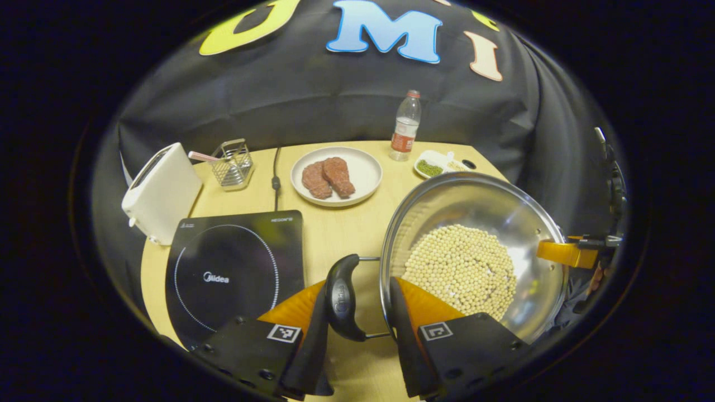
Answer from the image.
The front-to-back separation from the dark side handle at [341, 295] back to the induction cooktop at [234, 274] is 7.4 cm.
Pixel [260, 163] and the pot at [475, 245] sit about 55.3 cm from each other.
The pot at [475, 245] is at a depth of 21.0 cm.
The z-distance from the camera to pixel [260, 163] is 45.5 cm.
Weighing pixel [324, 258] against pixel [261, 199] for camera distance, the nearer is pixel [324, 258].
